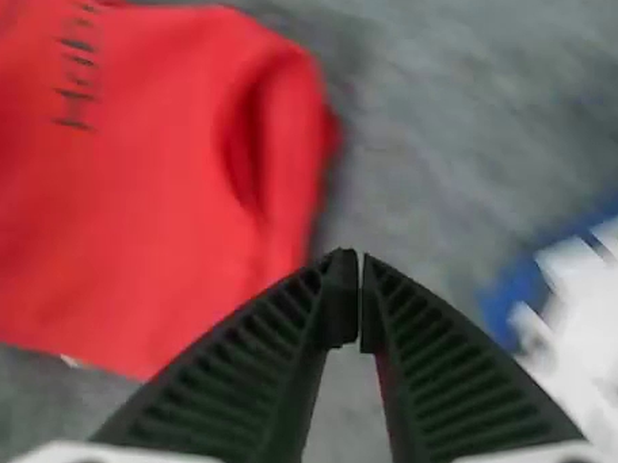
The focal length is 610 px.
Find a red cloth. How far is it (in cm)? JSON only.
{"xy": [140, 148], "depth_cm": 27.2}
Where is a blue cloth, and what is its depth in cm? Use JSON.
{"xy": [519, 283], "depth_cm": 23.9}
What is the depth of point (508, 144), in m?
0.279
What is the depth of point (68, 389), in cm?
27.0
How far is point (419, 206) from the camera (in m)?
0.278
